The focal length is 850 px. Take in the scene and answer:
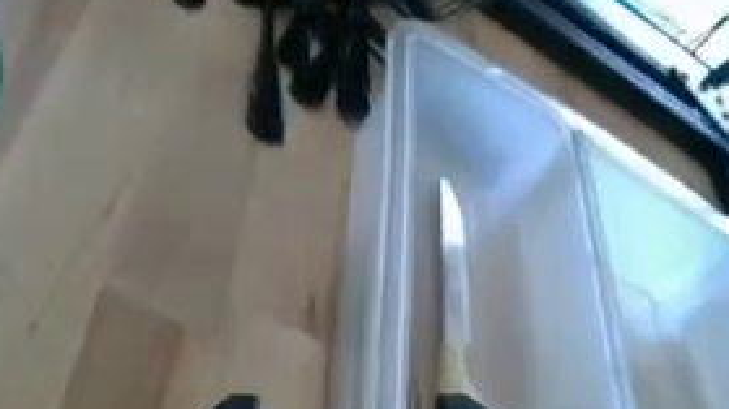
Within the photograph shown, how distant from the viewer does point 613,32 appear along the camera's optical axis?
2.218 ft

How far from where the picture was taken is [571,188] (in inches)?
15.14

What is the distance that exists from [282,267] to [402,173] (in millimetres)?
58

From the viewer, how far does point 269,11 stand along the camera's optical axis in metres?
0.427

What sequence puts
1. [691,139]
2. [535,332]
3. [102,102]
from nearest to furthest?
[102,102], [535,332], [691,139]

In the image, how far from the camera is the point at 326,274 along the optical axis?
0.335 meters

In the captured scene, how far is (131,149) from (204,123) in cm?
4.3

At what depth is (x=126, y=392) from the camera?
0.244 meters

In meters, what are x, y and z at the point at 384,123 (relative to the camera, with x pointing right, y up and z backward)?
(0.006, 0.031, -0.337)

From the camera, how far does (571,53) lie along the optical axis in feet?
2.085

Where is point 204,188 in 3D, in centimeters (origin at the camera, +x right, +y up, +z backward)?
(-6.2, 0.6, -32.3)

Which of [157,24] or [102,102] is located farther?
[157,24]

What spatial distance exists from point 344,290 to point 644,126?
406mm

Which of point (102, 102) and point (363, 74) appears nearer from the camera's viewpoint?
point (102, 102)

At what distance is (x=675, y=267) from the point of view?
1.526 ft

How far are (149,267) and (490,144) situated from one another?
7.75 inches

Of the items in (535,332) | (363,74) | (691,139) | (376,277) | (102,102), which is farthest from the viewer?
(691,139)

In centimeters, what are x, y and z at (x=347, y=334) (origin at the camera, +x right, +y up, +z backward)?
(-0.7, -4.6, -29.9)

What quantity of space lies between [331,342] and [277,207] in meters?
0.063

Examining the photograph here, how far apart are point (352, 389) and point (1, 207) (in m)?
0.127

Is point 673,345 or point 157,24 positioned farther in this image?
point 673,345

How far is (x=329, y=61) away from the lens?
43.2 centimetres

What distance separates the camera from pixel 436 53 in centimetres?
38.7
